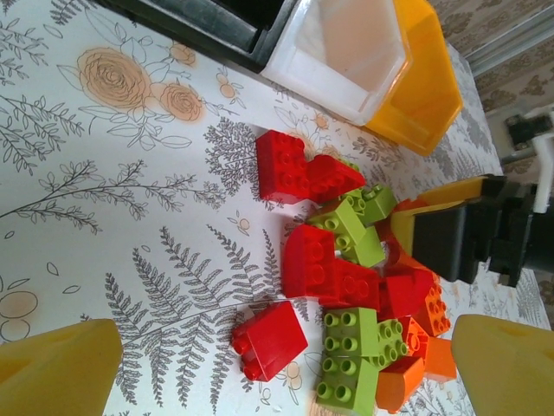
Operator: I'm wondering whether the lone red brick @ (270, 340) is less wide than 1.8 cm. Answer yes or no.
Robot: No
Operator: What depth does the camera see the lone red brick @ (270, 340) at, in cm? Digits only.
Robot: 19.5
